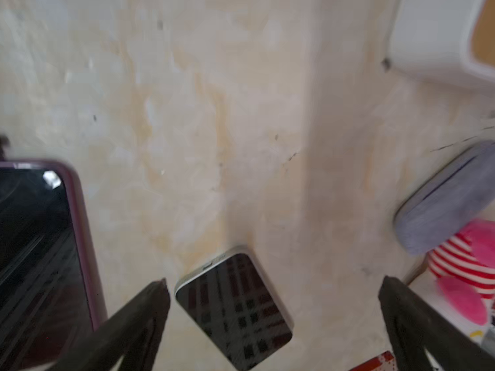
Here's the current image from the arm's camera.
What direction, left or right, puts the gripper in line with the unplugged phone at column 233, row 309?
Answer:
left
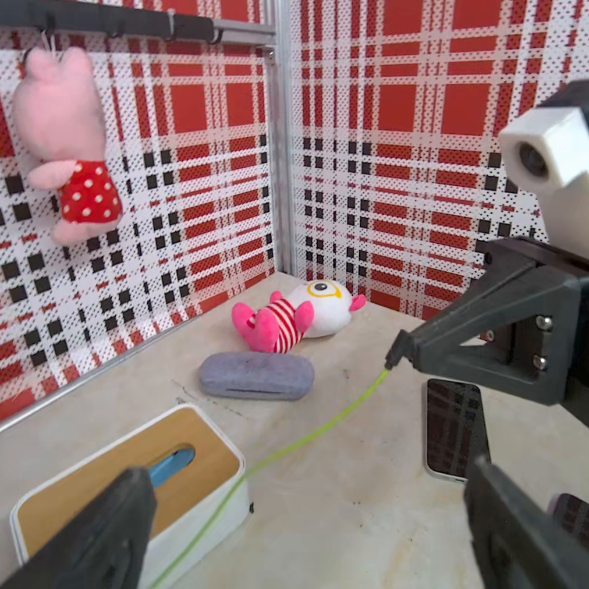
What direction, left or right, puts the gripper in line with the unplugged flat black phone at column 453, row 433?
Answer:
right
